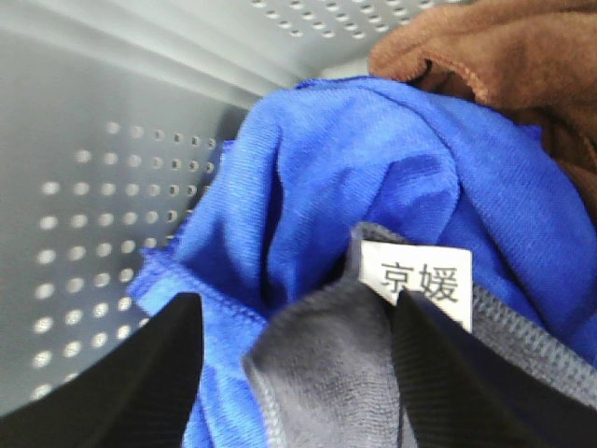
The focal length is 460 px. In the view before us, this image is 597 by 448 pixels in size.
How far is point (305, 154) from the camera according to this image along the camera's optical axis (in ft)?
0.554

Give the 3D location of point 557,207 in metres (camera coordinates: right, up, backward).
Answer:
(0.080, -0.001, -0.143)

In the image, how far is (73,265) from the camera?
14.6 centimetres

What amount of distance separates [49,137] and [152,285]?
54mm

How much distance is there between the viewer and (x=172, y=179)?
0.182m

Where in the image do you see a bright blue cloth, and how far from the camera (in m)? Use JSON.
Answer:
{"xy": [374, 177], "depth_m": 0.158}

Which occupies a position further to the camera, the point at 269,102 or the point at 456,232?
the point at 269,102

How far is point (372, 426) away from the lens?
14.4 cm

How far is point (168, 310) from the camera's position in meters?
0.103

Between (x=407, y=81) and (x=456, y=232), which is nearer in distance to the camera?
(x=456, y=232)

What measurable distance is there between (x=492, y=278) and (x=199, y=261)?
0.316 ft

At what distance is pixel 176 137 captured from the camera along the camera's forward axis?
0.185m

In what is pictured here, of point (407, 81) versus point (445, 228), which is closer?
point (445, 228)

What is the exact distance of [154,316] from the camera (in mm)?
101

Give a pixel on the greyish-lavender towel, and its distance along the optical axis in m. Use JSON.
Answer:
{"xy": [322, 369], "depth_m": 0.137}

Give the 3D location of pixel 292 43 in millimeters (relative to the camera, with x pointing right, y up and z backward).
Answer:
(-2, 70, -202)

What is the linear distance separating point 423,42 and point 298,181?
79 mm

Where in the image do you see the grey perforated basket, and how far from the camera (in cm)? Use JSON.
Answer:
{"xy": [84, 141], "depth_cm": 14.7}

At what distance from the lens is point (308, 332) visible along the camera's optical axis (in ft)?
0.439

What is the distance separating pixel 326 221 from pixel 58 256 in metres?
0.086

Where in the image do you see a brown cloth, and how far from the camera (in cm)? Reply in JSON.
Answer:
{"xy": [504, 55], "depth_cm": 16.9}
